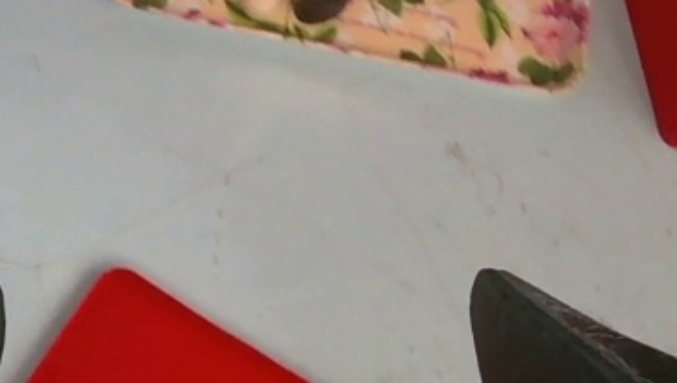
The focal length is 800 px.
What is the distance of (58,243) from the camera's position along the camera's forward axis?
16.32 inches

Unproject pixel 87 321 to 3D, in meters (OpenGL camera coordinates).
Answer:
(-0.132, -0.068, -0.406)

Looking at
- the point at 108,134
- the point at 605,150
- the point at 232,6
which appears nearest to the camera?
the point at 108,134

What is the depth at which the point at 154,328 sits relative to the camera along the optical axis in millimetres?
414

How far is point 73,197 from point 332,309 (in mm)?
155

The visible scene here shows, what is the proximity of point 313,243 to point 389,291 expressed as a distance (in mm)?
50

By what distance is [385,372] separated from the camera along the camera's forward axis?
44.1cm

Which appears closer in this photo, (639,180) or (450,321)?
(450,321)

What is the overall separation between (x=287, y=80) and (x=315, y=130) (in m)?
0.03

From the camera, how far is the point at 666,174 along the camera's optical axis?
515mm

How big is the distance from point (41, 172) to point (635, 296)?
0.35 m

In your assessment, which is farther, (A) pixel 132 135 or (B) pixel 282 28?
(B) pixel 282 28

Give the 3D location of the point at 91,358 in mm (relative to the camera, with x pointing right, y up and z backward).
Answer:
(-129, -87, -402)

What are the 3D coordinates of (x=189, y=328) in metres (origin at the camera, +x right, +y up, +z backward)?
(-0.080, -0.073, -0.418)

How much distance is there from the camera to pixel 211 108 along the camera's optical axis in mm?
454

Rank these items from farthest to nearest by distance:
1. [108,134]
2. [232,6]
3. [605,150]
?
[605,150] > [232,6] > [108,134]

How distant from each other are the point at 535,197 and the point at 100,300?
0.854 feet

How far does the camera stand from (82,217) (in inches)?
16.56

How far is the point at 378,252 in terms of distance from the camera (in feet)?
1.50

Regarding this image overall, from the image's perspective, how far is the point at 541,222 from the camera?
48.6cm

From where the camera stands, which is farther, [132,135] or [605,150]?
[605,150]

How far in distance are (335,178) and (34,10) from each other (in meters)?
0.20

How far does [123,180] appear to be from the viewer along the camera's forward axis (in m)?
0.43
